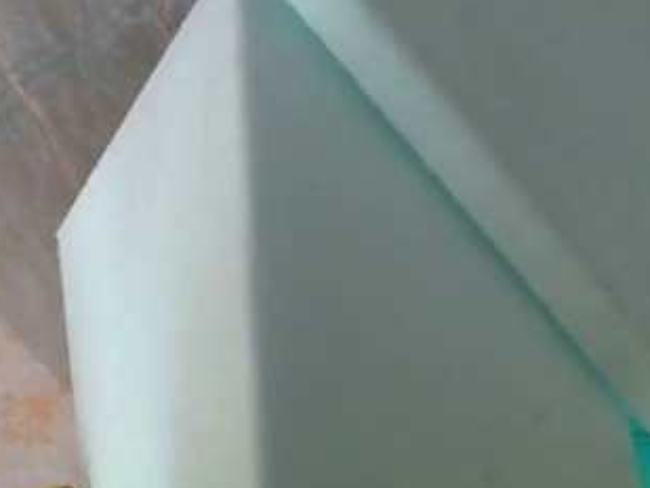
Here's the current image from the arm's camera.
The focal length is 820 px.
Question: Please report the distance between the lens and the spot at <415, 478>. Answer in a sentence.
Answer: The distance between the camera and the spot at <415, 478> comes out to 7.2 centimetres.

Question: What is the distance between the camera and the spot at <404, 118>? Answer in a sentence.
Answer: The distance from the camera to the spot at <404, 118> is 7.5 centimetres.

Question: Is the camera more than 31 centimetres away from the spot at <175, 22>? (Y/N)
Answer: N

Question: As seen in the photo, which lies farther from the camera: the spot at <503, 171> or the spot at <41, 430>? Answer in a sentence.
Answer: Between the spot at <503, 171> and the spot at <41, 430>, the object deeper in the scene is the spot at <41, 430>.

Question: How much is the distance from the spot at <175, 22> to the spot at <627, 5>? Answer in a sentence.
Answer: In the real scene, the spot at <175, 22> and the spot at <627, 5> are separated by 11.5 centimetres, point to point.

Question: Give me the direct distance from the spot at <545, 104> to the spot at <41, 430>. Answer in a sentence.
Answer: The estimated distance from the spot at <41, 430> to the spot at <545, 104> is 73.6 centimetres.

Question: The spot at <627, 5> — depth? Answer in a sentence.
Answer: Judging by eye, the spot at <627, 5> is 8.6 centimetres from the camera.

